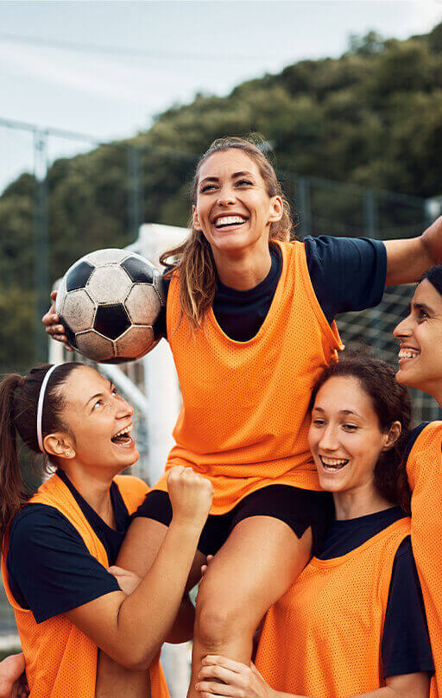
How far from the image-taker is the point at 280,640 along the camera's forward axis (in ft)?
6.67

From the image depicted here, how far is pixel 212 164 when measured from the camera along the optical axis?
7.86ft

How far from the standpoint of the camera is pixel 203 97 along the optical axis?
24.2 metres

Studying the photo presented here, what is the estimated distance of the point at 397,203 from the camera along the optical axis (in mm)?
15977

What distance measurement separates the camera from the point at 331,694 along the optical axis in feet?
6.23

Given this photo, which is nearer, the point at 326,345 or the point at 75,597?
the point at 75,597

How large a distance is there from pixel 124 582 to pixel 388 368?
1.05m

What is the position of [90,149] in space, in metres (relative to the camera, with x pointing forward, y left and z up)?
(12.69, 2.35, 3.57)

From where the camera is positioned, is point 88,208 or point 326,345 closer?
point 326,345

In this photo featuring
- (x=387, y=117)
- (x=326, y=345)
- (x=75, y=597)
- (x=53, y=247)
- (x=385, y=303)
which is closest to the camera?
(x=75, y=597)

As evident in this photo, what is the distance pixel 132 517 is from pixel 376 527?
2.64 ft

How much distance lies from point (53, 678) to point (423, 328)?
4.80 ft

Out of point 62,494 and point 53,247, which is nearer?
point 62,494

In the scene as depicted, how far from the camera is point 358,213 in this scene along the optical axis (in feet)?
53.4

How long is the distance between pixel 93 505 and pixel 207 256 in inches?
36.2

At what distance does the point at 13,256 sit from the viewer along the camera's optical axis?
547 inches

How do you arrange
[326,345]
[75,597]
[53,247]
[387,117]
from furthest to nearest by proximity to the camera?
[387,117], [53,247], [326,345], [75,597]

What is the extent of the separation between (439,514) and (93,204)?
16761 millimetres

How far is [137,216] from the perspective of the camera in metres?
12.8

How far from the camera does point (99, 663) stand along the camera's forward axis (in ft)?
6.65

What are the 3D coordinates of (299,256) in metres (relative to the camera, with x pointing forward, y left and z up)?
(2.37, -0.26, 0.31)

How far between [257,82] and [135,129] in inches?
249

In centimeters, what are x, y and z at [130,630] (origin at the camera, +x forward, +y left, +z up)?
(187, 24, -74)
